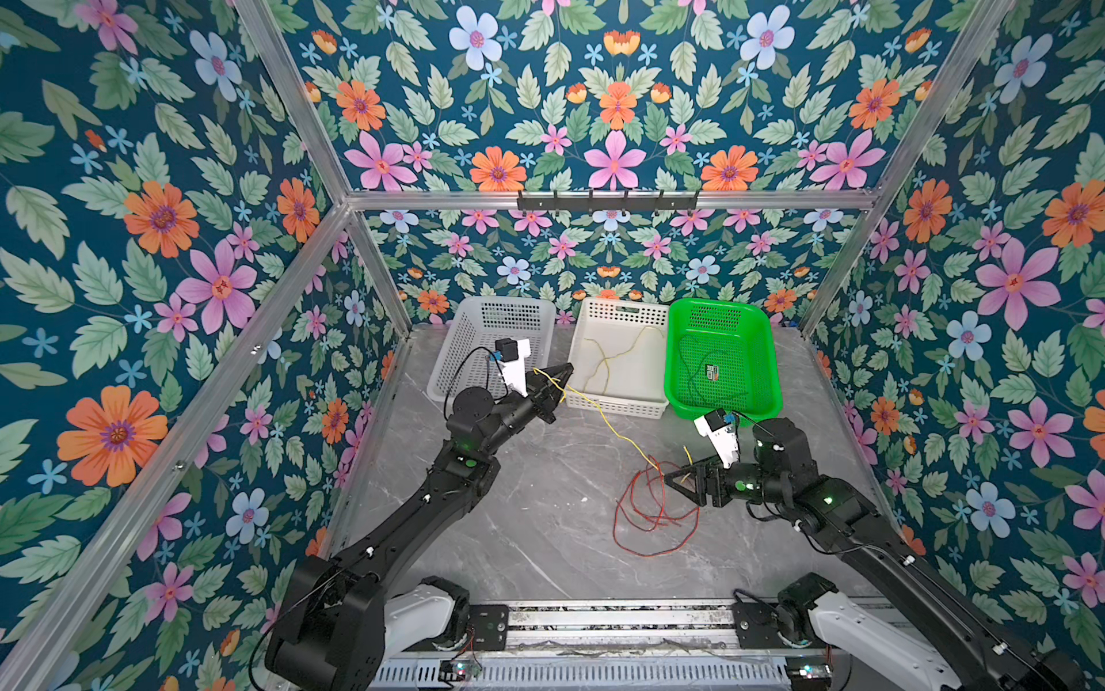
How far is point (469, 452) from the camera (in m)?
0.626
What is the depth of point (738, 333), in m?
1.185
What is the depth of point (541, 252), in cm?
107.3
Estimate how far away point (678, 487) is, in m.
0.688
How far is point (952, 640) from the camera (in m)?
0.432
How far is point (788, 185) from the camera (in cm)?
93.5
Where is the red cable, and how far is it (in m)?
(627, 490), 0.914 m
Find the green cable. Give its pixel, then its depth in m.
(690, 379), 1.094 m
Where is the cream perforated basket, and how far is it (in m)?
(618, 355), 1.153 m
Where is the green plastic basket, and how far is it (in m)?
(724, 355), 1.153 m
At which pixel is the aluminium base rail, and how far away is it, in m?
(602, 629), 0.760 m
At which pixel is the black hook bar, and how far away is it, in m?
(555, 202), 0.931 m
